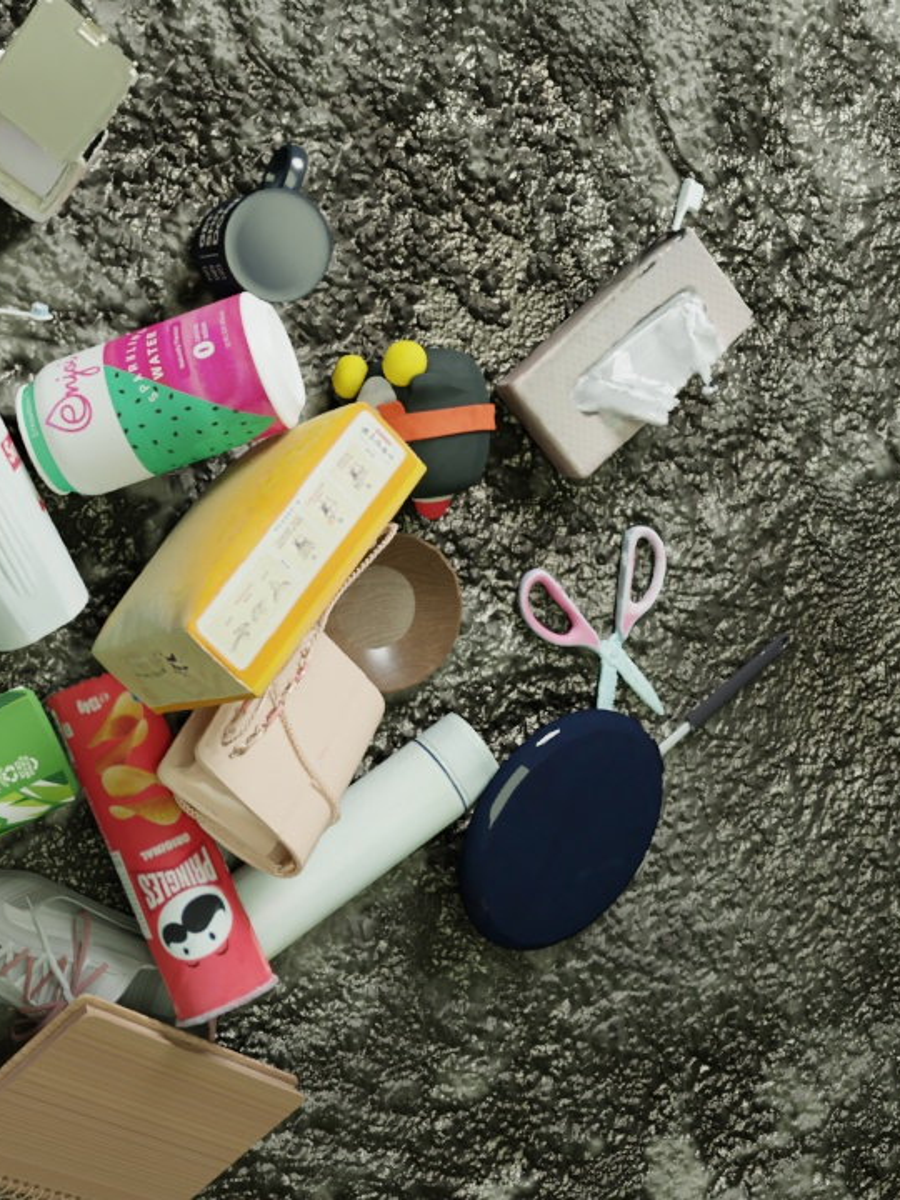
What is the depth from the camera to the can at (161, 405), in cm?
95.9
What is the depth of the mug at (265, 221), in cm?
99.5
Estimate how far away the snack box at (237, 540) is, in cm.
96.5
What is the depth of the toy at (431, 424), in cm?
104.8
